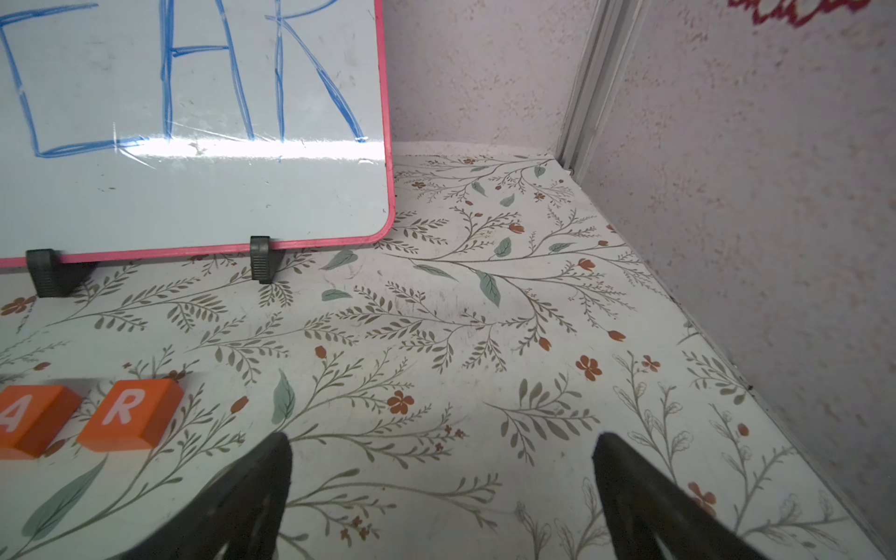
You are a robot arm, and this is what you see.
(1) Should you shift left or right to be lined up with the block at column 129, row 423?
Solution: left
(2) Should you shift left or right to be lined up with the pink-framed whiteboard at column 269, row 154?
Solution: left
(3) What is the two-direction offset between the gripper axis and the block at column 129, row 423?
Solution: 15.9 centimeters left, 4.4 centimeters down
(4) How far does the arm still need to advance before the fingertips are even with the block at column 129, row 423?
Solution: around 4.6 centimeters
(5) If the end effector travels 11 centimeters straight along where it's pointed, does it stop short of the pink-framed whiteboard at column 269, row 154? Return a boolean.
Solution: true
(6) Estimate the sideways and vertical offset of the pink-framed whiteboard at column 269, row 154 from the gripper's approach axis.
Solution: 13.4 centimeters left, 5.8 centimeters up
